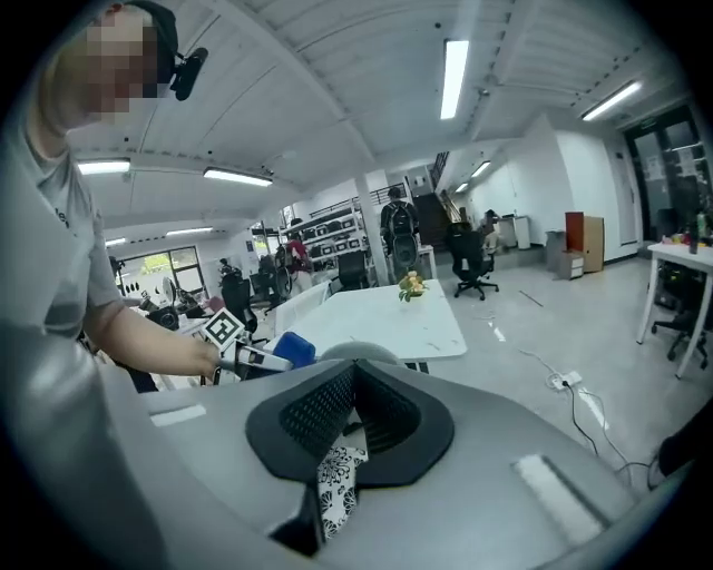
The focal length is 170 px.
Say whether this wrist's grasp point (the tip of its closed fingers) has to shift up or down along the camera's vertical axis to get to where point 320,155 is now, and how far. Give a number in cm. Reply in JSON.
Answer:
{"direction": "up", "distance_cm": 227.2}

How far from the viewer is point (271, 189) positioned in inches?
133.95

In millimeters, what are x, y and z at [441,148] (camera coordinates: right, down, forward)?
(1627, -2504, 2618)

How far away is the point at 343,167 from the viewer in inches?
131.35

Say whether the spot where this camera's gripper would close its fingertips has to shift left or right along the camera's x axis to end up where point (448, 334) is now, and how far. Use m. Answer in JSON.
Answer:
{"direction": "right", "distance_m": 0.261}

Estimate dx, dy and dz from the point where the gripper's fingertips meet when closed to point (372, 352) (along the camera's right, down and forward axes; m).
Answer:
(0.042, 0.131, 0.280)

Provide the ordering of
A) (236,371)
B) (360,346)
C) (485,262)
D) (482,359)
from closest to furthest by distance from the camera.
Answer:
(236,371), (360,346), (482,359), (485,262)

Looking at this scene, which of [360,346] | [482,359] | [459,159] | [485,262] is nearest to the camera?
[360,346]

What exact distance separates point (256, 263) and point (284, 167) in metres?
4.596

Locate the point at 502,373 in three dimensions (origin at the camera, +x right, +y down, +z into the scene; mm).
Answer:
(1022, 685, 873)

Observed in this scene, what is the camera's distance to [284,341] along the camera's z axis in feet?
1.107

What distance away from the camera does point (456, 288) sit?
257.1 cm

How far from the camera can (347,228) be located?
10.561 feet

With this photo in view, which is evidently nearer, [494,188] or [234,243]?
[494,188]

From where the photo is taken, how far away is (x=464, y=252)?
1.933 m

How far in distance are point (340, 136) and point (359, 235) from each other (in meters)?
1.758

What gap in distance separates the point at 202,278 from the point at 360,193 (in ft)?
18.296

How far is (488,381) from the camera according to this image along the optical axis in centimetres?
87.2

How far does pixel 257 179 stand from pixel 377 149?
89.17 inches

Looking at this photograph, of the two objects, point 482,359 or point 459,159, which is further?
point 459,159

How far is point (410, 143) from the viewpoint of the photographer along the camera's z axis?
2.705m

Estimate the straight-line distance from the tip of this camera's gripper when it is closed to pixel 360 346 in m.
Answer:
0.329

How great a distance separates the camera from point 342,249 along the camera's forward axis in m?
3.501

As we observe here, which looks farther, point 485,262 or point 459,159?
point 459,159

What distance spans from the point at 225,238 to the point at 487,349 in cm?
721.2

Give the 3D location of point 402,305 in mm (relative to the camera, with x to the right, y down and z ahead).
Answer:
(197, 128, 725)

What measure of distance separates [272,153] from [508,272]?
181.70 inches
